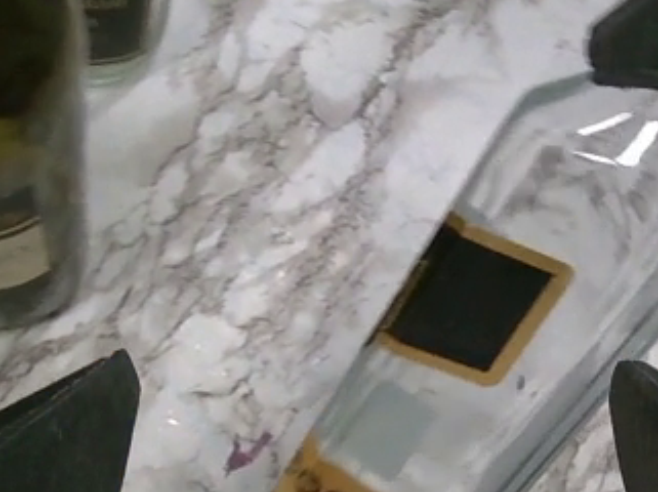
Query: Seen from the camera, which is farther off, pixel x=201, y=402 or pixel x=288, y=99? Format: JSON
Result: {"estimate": "pixel x=288, y=99"}
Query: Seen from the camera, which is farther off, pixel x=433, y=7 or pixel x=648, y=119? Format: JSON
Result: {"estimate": "pixel x=433, y=7"}
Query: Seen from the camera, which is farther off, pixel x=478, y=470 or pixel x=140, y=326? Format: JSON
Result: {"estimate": "pixel x=140, y=326"}
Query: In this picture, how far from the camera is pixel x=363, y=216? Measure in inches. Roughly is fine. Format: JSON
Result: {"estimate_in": 18}
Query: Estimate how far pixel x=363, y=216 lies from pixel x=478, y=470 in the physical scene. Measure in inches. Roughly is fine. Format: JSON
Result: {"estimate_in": 9}
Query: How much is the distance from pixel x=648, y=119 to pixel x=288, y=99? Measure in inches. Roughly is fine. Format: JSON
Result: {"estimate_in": 11}
